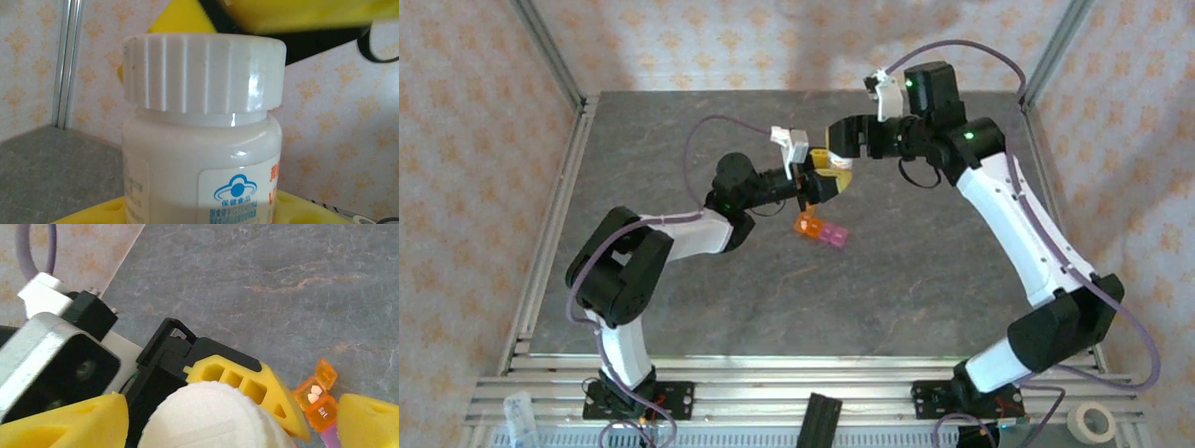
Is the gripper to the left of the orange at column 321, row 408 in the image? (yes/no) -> yes
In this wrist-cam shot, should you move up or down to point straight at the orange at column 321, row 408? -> down
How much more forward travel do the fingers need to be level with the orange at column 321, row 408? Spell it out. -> eighteen centimetres
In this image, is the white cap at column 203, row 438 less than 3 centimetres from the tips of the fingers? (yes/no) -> yes
